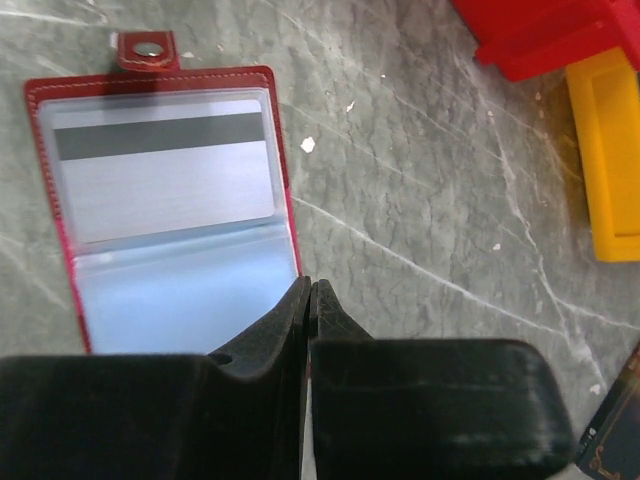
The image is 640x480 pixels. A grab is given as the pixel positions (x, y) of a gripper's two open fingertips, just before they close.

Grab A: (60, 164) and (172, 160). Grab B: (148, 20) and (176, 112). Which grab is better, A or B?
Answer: B

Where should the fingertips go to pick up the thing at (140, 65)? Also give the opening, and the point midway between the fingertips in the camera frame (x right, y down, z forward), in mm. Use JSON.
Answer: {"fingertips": [[99, 69], [208, 66]], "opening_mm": 43, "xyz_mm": [-72, -71, 164]}

